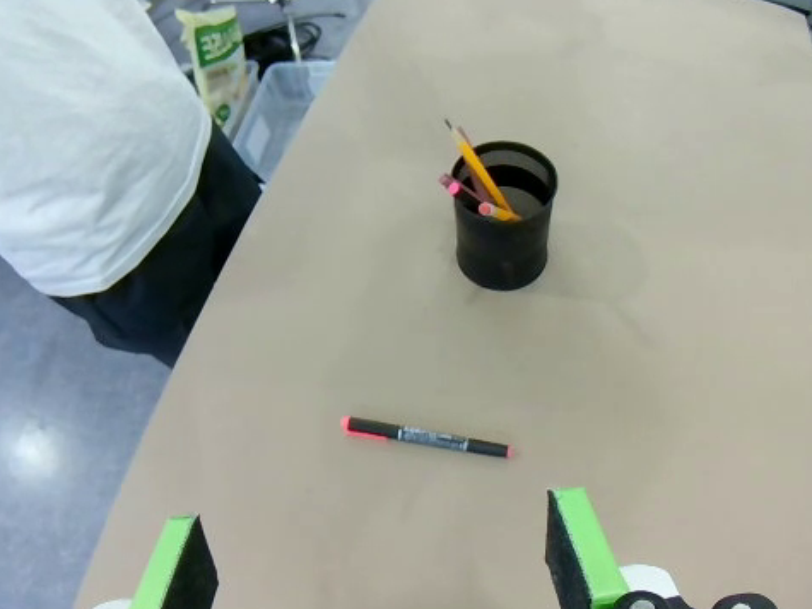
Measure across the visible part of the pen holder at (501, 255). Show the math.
Real size ≈ 12.4 cm
Edge pixels: (493, 288), (512, 142)
Apparent size = √((512 − 493)² + (288 − 142)²) = 147 px
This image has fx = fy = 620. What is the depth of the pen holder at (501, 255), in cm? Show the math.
Depth = focal length × real size ÷ apparent size = 620 × 12.4 ÷ 147 = 52.3 cm
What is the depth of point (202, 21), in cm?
162.8
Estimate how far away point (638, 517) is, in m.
0.428
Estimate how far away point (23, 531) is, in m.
1.545
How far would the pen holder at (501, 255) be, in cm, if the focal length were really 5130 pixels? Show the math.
Depth = focal length × real size ÷ apparent size = 5130 × 12.4 ÷ 147 = 432.7 cm
